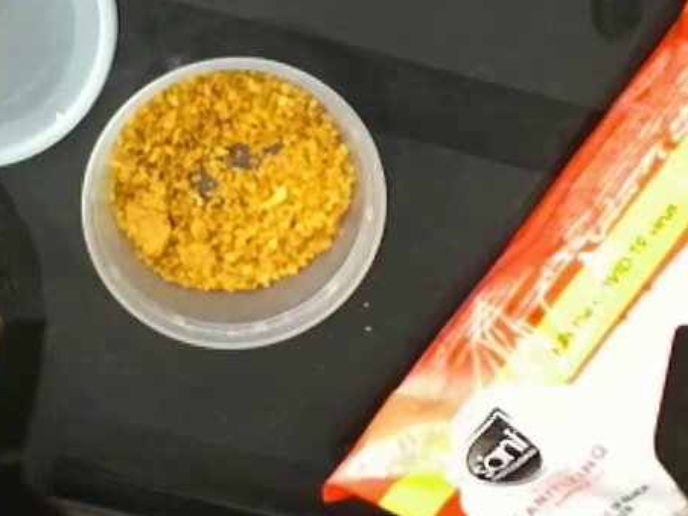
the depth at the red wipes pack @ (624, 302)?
45.7cm
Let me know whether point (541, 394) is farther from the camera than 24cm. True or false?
true
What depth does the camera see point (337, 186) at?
46.1cm
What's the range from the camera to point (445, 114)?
47.5cm
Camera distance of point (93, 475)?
51.4cm
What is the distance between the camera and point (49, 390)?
49.4cm
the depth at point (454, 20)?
46.1cm
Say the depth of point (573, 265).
46.0cm
